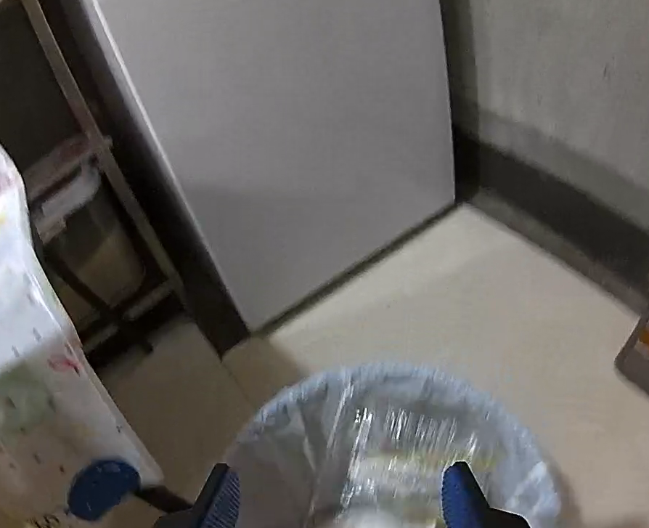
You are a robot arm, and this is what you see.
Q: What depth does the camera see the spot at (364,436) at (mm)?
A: roughly 382 millimetres
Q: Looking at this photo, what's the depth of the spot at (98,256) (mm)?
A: roughly 720 millimetres
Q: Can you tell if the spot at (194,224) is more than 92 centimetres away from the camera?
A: no
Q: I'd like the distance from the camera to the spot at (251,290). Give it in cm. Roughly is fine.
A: roughly 72 centimetres
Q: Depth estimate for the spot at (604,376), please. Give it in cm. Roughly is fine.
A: roughly 58 centimetres
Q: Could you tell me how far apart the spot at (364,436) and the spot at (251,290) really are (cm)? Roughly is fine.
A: roughly 39 centimetres
